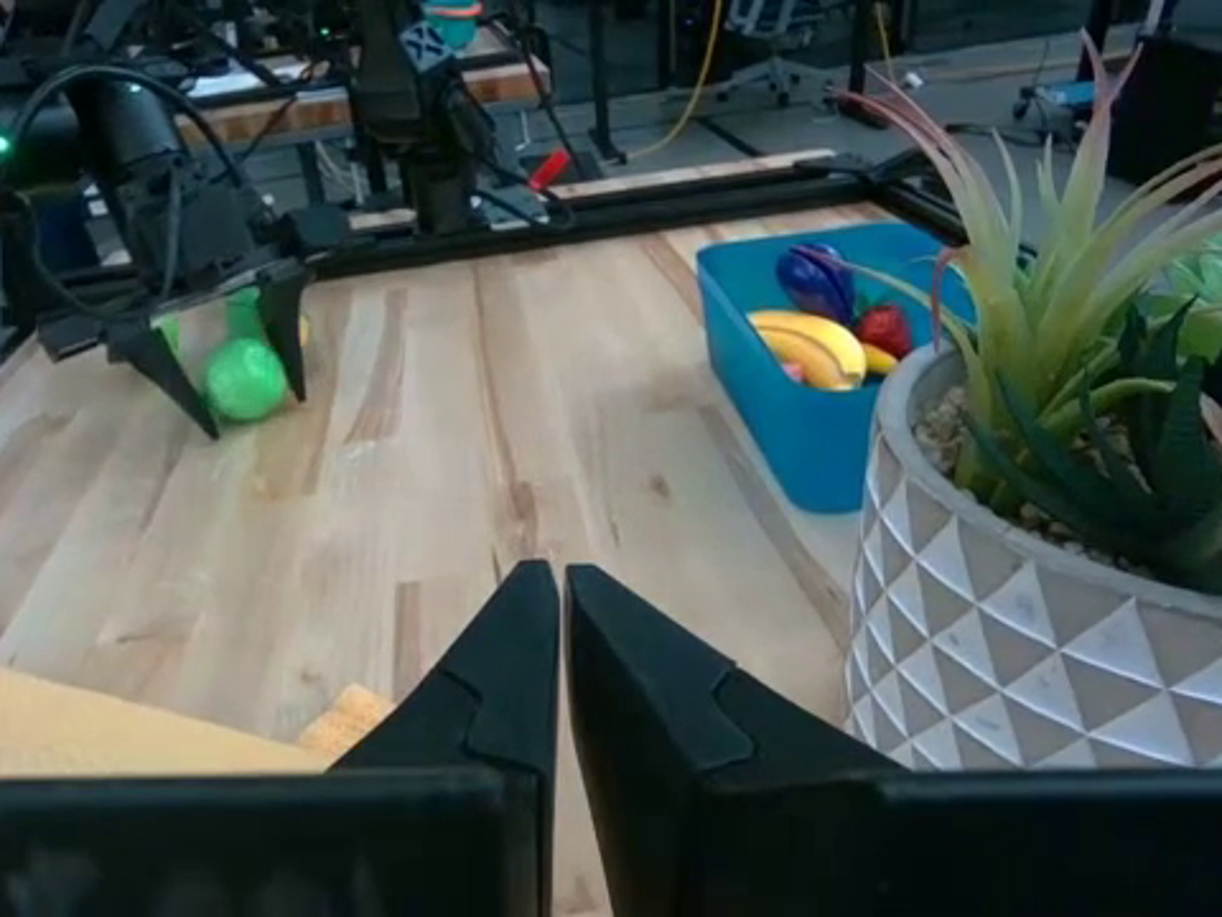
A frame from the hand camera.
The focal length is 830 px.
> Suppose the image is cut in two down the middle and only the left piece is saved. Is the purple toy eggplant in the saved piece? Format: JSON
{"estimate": "no"}
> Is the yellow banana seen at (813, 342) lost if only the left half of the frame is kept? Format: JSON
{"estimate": "yes"}
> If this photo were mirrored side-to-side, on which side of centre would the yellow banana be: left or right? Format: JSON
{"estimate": "left"}
